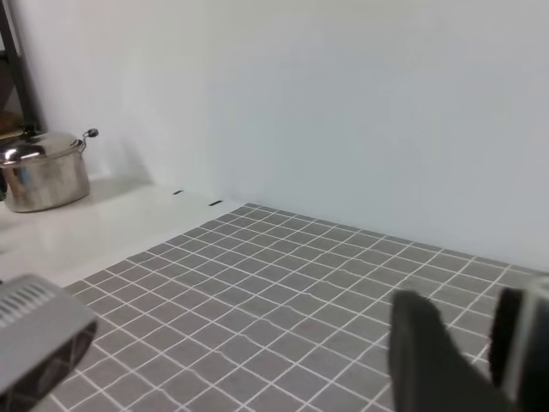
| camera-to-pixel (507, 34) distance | 61.6 centimetres |
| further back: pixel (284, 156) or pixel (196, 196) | pixel (196, 196) |
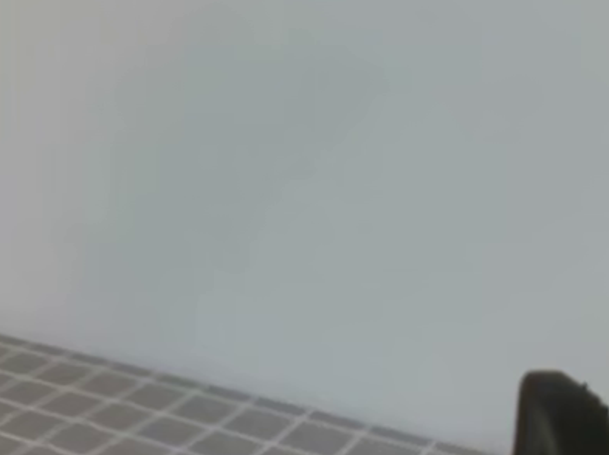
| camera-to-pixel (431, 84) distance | 58.5 centimetres |
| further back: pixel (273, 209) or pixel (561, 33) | pixel (273, 209) |
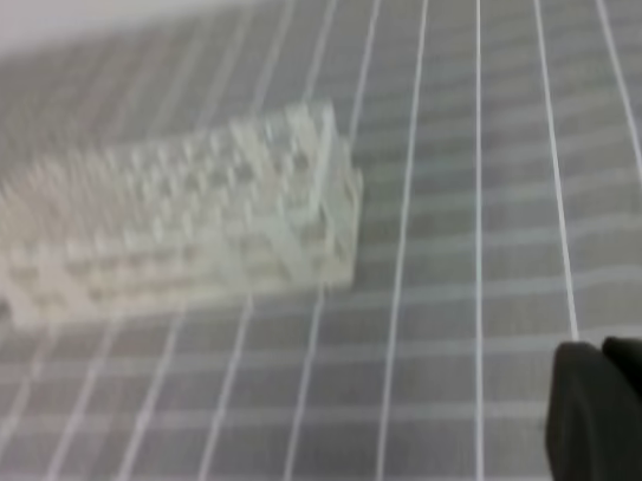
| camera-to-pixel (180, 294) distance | 45.9 centimetres |
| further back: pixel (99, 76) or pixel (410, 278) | pixel (99, 76) |
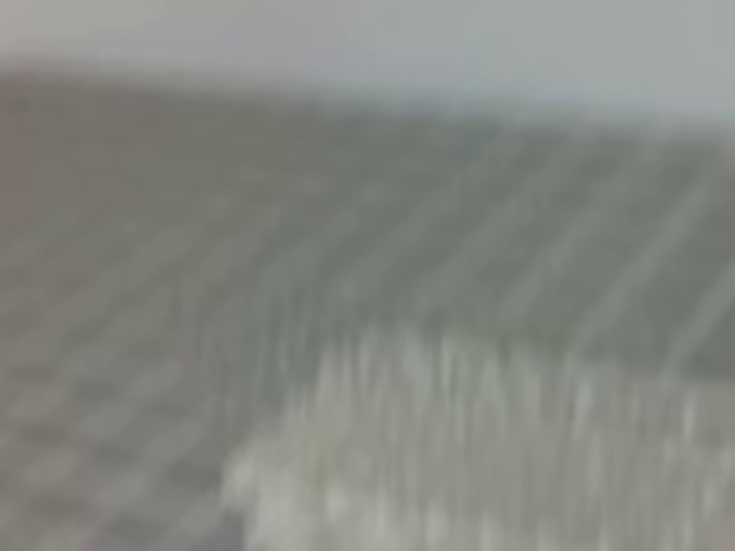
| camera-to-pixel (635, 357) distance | 58.4 centimetres |
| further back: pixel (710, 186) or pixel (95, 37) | pixel (95, 37) |
